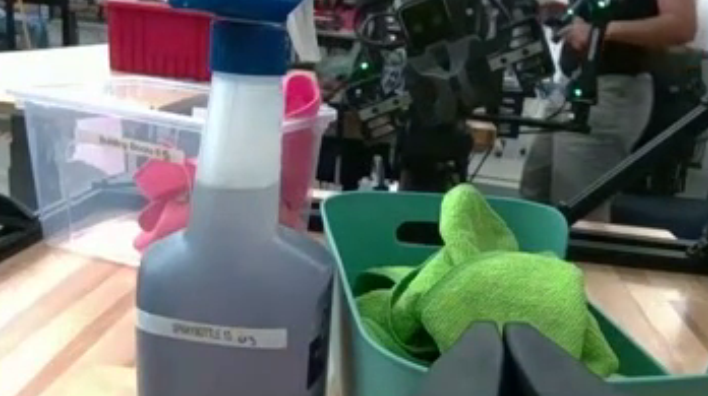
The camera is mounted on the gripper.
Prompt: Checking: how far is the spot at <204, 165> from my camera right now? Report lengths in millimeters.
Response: 318mm

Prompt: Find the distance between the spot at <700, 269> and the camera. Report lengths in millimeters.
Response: 728mm

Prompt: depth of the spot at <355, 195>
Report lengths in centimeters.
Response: 51.3cm

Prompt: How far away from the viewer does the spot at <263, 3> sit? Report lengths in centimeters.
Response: 29.8cm

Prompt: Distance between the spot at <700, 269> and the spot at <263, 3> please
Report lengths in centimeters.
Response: 64.3cm

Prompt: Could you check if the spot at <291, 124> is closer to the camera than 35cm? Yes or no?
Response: no

